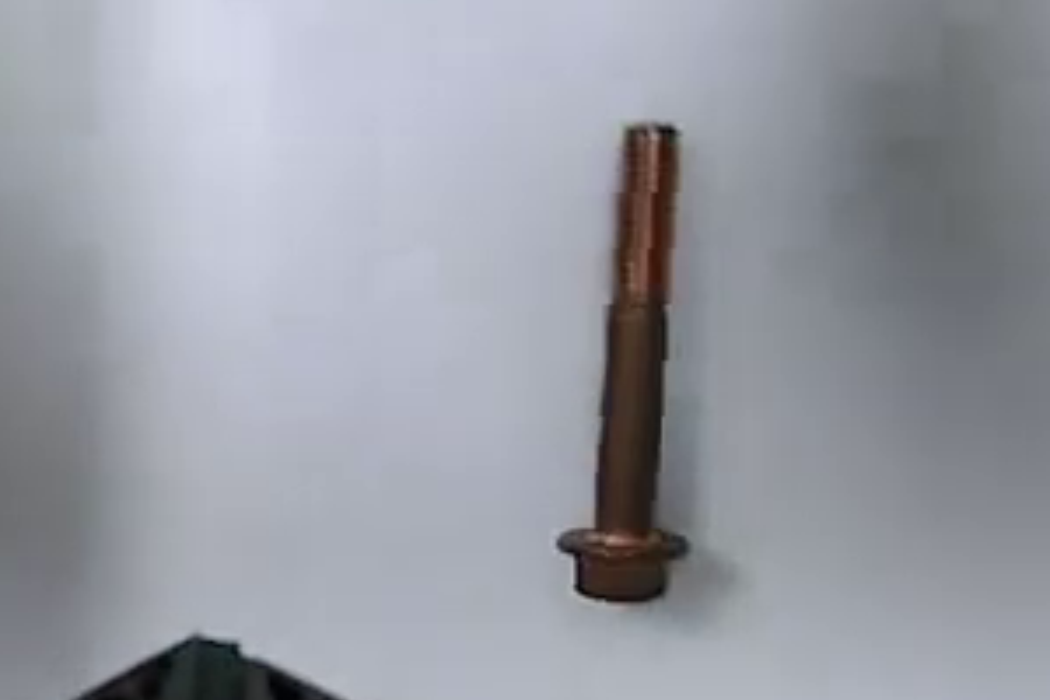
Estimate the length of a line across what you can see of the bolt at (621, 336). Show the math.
Actual size ~ 6.8 cm
Endpoints: (621, 148), (621, 600)
Size in pixels = 600 - 148 = 452 px
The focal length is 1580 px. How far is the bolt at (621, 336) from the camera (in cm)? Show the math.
Depth = focal length * actual size / size in pixels = 1580 * 6.8 / 452 = 23.8 cm
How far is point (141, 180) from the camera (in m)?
0.27
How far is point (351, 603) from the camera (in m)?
0.27
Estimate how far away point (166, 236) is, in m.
0.27
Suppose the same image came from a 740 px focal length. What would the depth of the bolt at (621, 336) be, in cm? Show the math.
Depth = focal length * actual size / size in pixels = 740 * 6.8 / 452 = 11.1 cm
